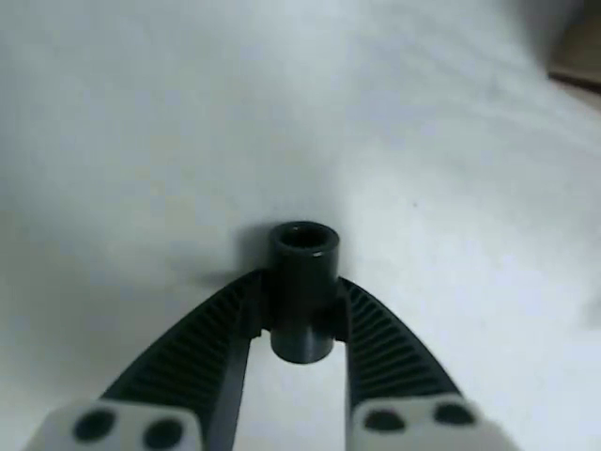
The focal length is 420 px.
Operator: Along the viewing direction, how far away is the black sleeve seen at x=304, y=267?
Robot: Somewhere near 4.8 inches.
Operator: For this image, determine the depth of the surface at x=316, y=99.
Robot: The camera is 4.7 inches from the surface at x=316, y=99.
Operator: Camera distance of the surface at x=48, y=427?
Robot: It's about 2.9 inches away.
Operator: distance from the black sleeve seen at x=304, y=267 to the surface at x=200, y=341?
Robot: Estimated: 1.4 inches.
Operator: quick q: the surface at x=477, y=91 under 3 inches from the cam?
Robot: no
Operator: I'm wondering how far the surface at x=48, y=427 is from the surface at x=184, y=133.
Robot: roughly 3.1 inches
Operator: What's the camera depth reading for the surface at x=486, y=91?
Robot: The depth is 4.7 inches.
